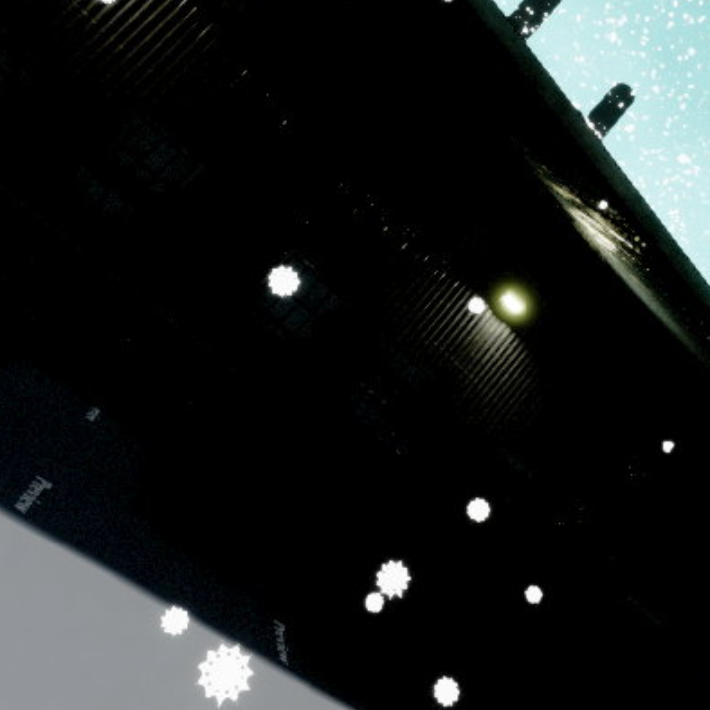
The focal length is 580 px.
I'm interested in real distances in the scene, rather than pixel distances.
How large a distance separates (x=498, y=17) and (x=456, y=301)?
7.19 metres

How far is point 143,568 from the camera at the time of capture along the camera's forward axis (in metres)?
5.22

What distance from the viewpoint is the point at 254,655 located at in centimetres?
523

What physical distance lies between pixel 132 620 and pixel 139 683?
586mm

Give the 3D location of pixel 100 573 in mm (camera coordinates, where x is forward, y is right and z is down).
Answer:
(4741, -1835, 1625)

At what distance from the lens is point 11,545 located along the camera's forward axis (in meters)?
4.37

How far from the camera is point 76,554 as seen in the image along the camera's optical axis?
15.6 feet

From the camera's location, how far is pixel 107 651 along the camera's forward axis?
13.4 feet

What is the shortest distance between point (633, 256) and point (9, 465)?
711 centimetres

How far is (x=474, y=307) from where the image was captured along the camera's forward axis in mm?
4486

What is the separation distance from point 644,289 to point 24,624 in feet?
29.6

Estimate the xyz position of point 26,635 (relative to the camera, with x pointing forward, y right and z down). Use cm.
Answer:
(374, -184, 161)

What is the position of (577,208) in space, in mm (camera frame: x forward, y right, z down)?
(8563, 3580, -2343)

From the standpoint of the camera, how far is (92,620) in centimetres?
422

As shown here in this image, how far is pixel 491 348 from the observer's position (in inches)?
473

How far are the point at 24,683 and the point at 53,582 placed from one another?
3.12ft

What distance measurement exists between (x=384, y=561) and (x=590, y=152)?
15.2 ft

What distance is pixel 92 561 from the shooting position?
15.8 ft
